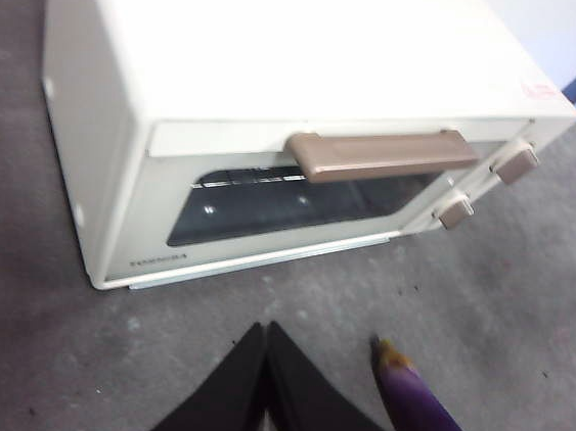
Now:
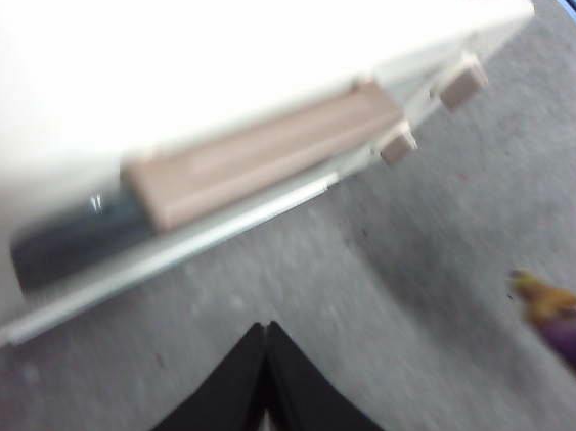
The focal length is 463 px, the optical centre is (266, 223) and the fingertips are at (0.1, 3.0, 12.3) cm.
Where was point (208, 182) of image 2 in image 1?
[343, 158]
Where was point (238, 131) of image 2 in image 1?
[364, 136]
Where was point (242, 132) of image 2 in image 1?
[366, 138]
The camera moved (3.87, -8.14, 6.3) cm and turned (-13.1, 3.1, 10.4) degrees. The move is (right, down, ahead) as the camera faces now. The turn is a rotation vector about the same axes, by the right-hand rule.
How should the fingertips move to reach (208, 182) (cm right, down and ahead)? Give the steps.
In image 1: (343, 158)
Lens distortion: small
Corrected for the turn = (343, 158) rotated by (13.1, -3.1, -10.4) degrees = (298, 34)
Shift in y = 34 - 182 = -148 px
Pixels from centre = 34 - 223 = -189 px
Depth = (focal length * move down - pixels from centre * move ahead) / shift = (463 * (-8.14) - (-189) * 6.3) / (-148) = (-3768.82 - (-1190.7)) / (-148) = -2578.12 / (-148) = 17.4 cm
Right of the camera = (x - centre x) * depth / focal length = (208 - 266) * 17.4 / 463 = -2.2 cm
Down from the camera = (y - centre y) * depth / focal length = (182 - 223) * 17.4 / 463 = -1.5 cm
From the fingertips = (right, down, depth) - fingertips = (-2.2, -1.5, 17.4) - (0.1, 3.0, 12.3) = (-2.3, -4.5, 5.1) cm
Between the fingers? no
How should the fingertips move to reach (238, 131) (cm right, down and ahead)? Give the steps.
In image 1: (364, 136)
Lens distortion: small
Corrected for the turn = (364, 136) rotated by (13.1, -3.1, -10.4) degrees = (316, 6)
Shift in y = 6 - 131 = -125 px
Pixels from centre = 6 - 223 = -217 px
Depth = (focal length * move down - pixels from centre * move ahead) / shift = (463 * (-8.14) - (-217) * 6.3) / (-125) = (-3768.82 - (-1367.1)) / (-125) = -2401.72 / (-125) = 19.2 cm
Right of the camera = (x - centre x) * depth / focal length = (238 - 266) * 19.2 / 463 = -1.2 cm
Down from the camera = (y - centre y) * depth / focal length = (131 - 223) * 19.2 / 463 = -3.8 cm
From the fingertips = (right, down, depth) - fingertips = (-1.2, -3.8, 19.2) - (0.1, 3.0, 12.3) = (-1.3, -6.8, 6.9) cm
Between the fingers? no
